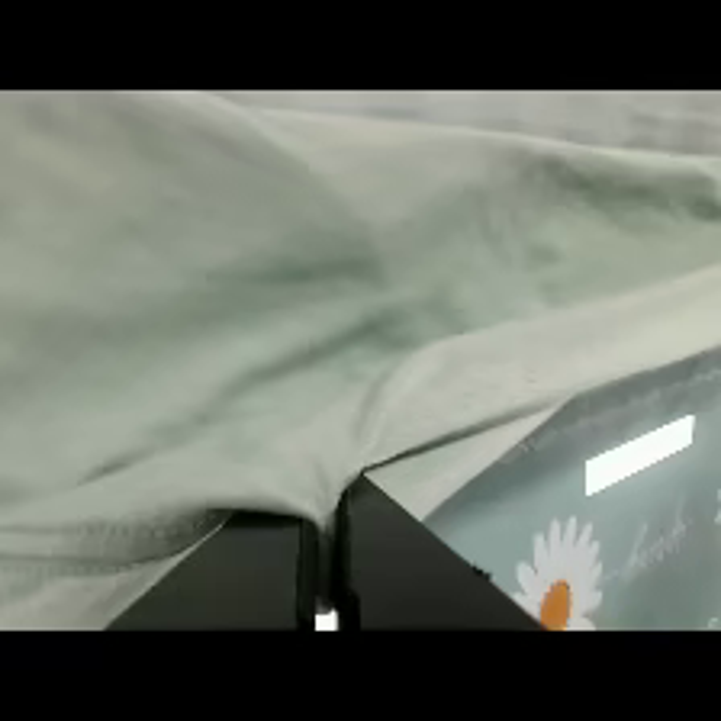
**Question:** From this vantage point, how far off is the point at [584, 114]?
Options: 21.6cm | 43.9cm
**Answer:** 43.9cm

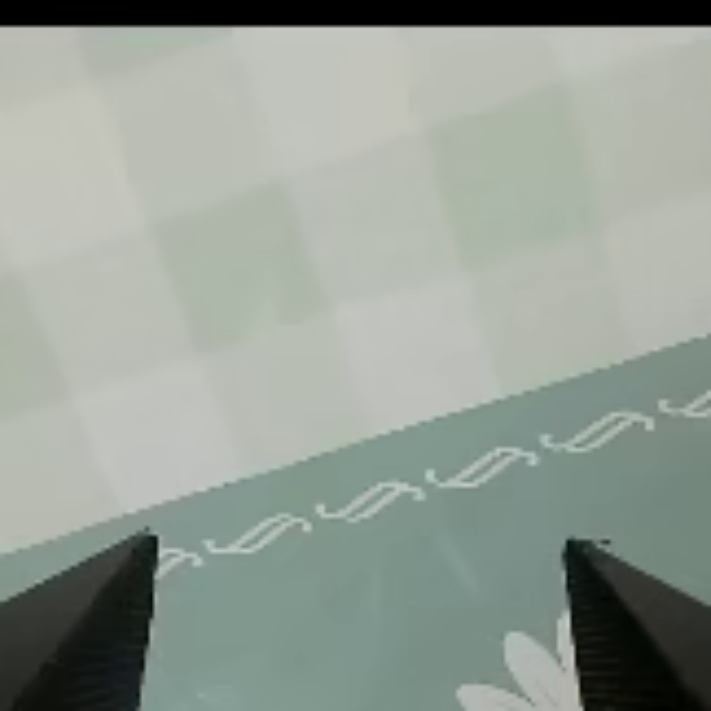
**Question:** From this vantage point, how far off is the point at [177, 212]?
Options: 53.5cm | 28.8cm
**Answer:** 28.8cm

